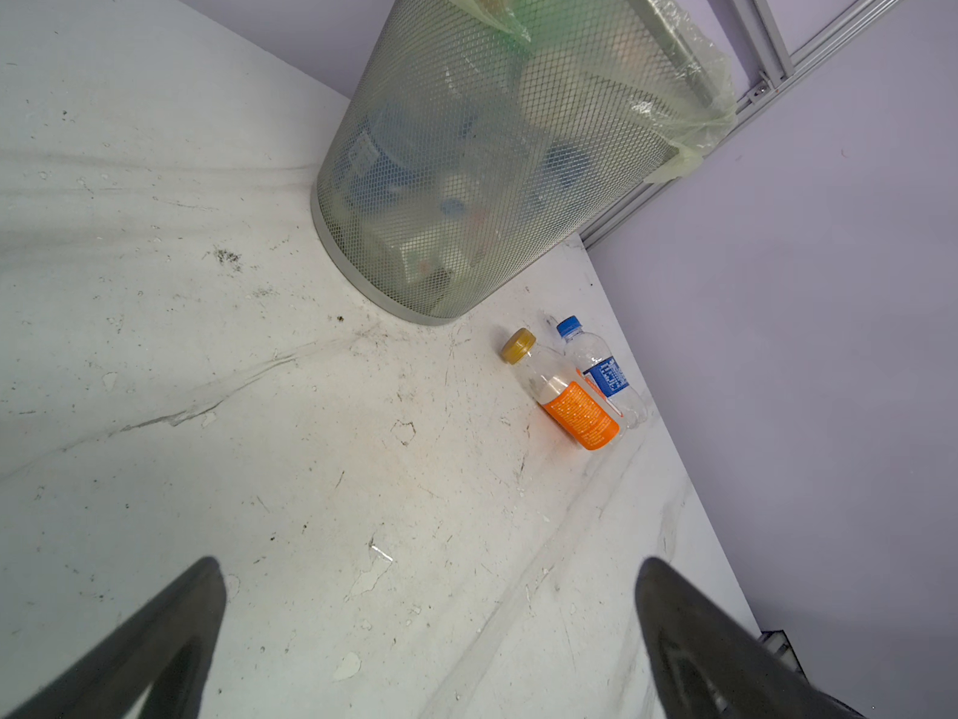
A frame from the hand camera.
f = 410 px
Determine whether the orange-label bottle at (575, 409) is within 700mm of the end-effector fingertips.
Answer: yes
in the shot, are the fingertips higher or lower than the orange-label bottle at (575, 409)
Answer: lower
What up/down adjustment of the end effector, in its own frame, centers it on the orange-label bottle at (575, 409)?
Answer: down: 173mm
